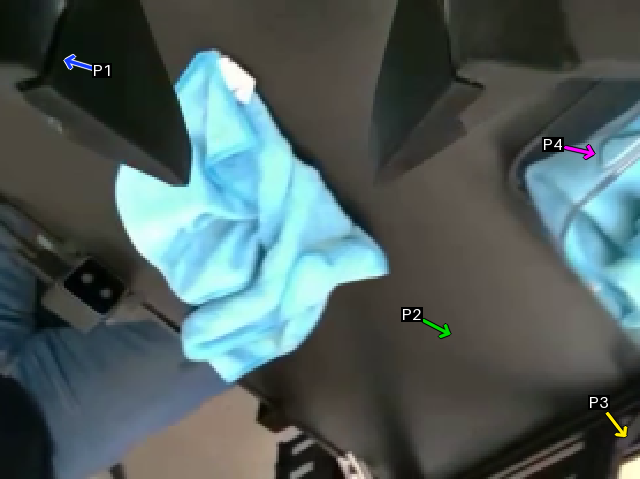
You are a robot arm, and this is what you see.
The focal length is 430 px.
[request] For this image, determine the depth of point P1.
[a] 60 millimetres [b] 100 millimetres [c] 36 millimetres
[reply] a
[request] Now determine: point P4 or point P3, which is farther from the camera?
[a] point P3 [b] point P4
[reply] a
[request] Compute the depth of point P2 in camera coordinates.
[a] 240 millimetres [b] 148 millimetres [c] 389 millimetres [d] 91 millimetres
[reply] c
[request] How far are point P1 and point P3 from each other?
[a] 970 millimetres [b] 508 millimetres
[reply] b
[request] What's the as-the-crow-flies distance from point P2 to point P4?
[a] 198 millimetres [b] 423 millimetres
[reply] a
